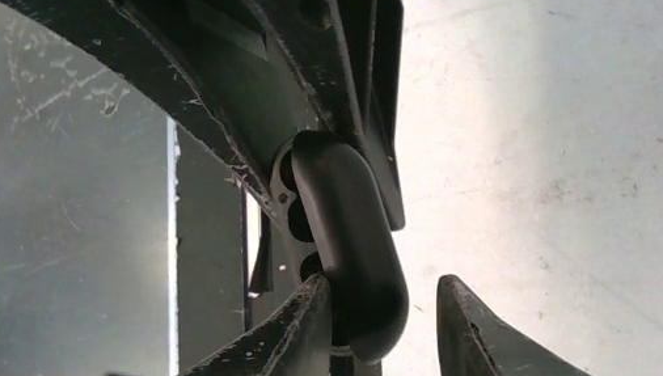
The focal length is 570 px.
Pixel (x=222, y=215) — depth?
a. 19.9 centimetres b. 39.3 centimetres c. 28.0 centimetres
b
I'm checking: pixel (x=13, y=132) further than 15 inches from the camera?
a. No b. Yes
b
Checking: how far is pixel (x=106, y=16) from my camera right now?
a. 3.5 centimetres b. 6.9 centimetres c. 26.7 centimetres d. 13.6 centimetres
d
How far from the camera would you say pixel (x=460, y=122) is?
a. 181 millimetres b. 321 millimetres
b
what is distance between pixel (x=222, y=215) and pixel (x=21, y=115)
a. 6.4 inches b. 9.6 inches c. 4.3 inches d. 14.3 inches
b
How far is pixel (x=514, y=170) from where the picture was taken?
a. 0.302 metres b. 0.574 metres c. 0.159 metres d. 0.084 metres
a
